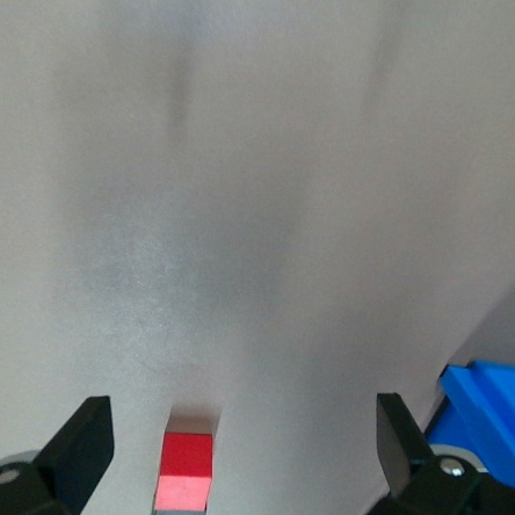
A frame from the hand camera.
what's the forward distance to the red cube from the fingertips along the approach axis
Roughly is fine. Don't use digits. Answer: Twelve centimetres.
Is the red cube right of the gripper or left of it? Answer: Left.
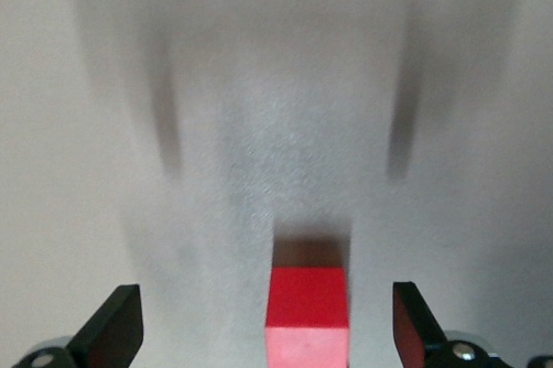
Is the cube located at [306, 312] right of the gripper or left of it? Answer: Right.
